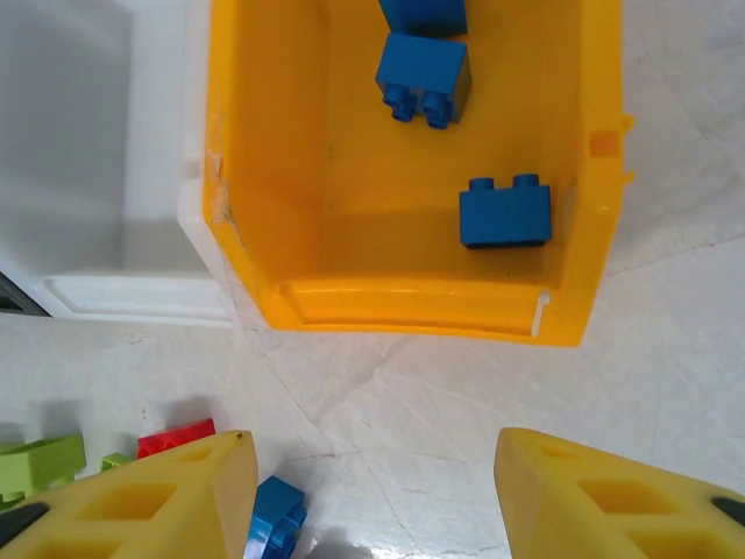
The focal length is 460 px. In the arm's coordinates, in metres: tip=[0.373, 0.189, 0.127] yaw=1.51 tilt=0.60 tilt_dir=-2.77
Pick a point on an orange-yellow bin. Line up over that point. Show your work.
Orange-yellow bin: pixel (350, 233)
Spot straight below the gripper: (444, 379)
Offset right in the picture ≈ -0.040 m
Offset up in the picture ≈ 0.066 m
Picture right, in the arm's axes = (cos(yaw), sin(yaw)) = (cos(1.51), sin(1.51)) = (0.061, 0.998)
Picture up, in the arm's axes = (-sin(yaw), cos(yaw)) = (-0.998, 0.061)
Move = offset right · picture right + offset up · picture up = -0.040 · (0.061, 0.998) + 0.066 · (-0.998, 0.061) = (-0.068, -0.036) m
New position = tip + move = (0.373, 0.189) + (-0.068, -0.036) = (0.305, 0.153) m
Length of the move = √((-0.068)² + (-0.036)²) = 0.077 m
Lined up before the move (within 0.02 m)? 0.077 ≥ 0.02, so no
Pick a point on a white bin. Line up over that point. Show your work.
White bin: pixel (105, 151)
Spot straight below the gripper: (444, 379)
Offset right in the picture ≈ -0.172 m
Offset up in the picture ≈ 0.116 m
Picture right, in the arm's axes = (cos(yaw), sin(yaw)) = (cos(1.51), sin(1.51)) = (0.061, 0.998)
Picture up, in the arm's axes = (-sin(yaw), cos(yaw)) = (-0.998, 0.061)
Move = offset right · picture right + offset up · picture up = -0.172 · (0.061, 0.998) + 0.116 · (-0.998, 0.061) = (-0.126, -0.165) m
New position = tip + move = (0.373, 0.189) + (-0.126, -0.165) = (0.247, 0.024) m
Length of the move = √((-0.126)² + (-0.165)²) = 0.208 m
Lined up before the move (within 0.02 m)? 0.208 ≥ 0.02, so no
